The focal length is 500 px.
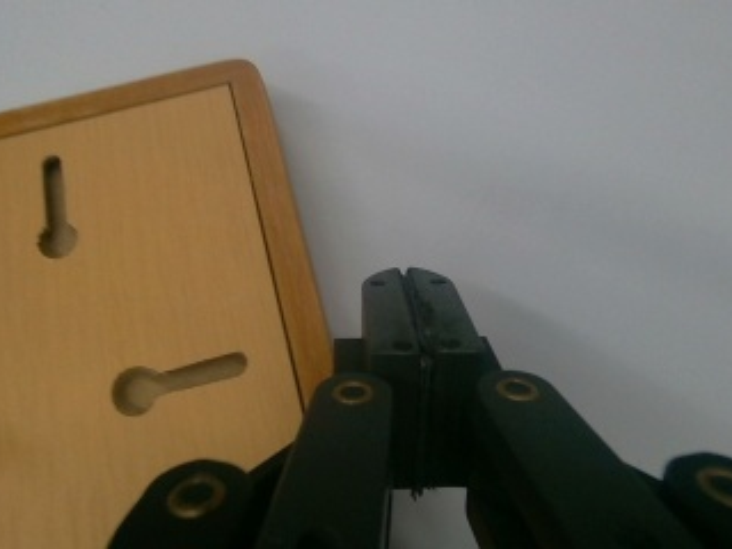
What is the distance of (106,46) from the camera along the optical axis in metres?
0.164

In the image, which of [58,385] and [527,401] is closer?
[527,401]

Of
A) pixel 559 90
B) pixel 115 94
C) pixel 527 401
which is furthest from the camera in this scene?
pixel 559 90

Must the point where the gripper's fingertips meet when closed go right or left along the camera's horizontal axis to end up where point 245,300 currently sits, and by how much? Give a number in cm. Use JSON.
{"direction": "left", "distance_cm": 3.6}

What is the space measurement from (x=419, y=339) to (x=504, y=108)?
10.2 centimetres

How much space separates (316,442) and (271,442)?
0.049m

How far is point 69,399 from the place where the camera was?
4.29 inches

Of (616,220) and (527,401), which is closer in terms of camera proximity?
(527,401)

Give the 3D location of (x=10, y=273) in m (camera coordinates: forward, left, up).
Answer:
(0.118, 0.086, 0.000)

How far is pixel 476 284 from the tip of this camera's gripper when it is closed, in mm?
35

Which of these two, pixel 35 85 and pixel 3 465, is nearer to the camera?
pixel 3 465

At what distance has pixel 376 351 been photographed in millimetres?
79

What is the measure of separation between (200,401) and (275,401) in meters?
0.017

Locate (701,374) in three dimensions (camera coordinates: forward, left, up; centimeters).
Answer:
(13.1, -8.8, -2.6)

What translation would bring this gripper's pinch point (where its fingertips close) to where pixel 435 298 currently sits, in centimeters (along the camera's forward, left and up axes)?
(-1.7, -0.6, 0.4)

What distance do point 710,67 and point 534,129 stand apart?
64mm

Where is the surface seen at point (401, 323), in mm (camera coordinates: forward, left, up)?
(87, -6, -9)

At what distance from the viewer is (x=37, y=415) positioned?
10.8 cm

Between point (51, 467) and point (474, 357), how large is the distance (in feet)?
0.304

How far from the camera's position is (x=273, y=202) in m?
0.124

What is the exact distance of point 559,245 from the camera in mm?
142

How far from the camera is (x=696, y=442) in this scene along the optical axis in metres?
0.125

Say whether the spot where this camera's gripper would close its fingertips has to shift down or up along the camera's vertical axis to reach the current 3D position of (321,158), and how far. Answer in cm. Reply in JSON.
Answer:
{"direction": "up", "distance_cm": 4.4}

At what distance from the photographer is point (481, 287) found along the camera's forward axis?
13.8 centimetres

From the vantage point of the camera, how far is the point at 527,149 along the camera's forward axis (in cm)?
15.2

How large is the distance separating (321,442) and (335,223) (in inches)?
3.53

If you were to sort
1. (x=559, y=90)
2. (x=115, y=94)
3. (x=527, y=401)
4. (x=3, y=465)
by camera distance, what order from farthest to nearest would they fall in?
(x=559, y=90)
(x=115, y=94)
(x=3, y=465)
(x=527, y=401)
